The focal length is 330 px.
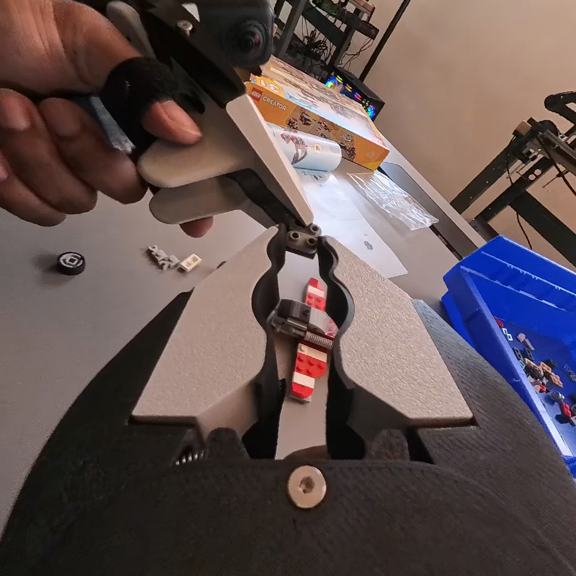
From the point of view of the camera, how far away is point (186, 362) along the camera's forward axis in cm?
7.8

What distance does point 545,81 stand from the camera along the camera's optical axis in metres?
1.956

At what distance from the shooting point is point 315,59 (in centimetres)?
261.3

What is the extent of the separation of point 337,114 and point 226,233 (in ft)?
1.183

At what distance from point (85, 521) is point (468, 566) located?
54 millimetres

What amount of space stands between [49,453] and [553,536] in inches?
3.30

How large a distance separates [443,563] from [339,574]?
14 mm

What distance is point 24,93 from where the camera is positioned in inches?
5.73

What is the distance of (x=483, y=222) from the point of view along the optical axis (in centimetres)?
203.1

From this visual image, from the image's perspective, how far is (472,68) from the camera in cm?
225.5

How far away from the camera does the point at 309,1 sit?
7.401 feet

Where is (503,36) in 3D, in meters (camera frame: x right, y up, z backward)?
(1.531, 1.808, -2.073)

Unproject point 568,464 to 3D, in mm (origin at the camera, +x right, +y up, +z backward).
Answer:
(194, -119, -223)

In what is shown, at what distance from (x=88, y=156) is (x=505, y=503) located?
0.186m

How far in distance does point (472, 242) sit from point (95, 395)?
64.9 centimetres

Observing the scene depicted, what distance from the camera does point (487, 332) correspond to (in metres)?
0.311

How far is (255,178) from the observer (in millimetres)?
171

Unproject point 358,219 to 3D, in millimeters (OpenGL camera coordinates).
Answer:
(96, 96, -425)
